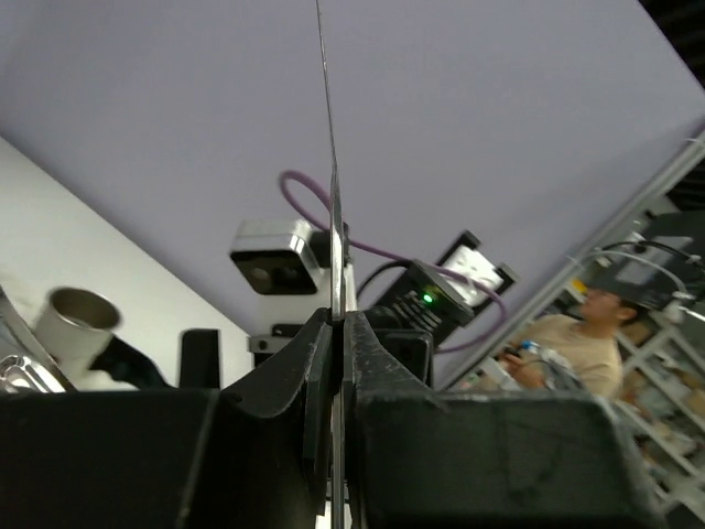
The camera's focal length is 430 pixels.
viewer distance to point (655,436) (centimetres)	271
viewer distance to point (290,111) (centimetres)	79
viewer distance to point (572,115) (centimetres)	75
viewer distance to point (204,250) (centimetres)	85
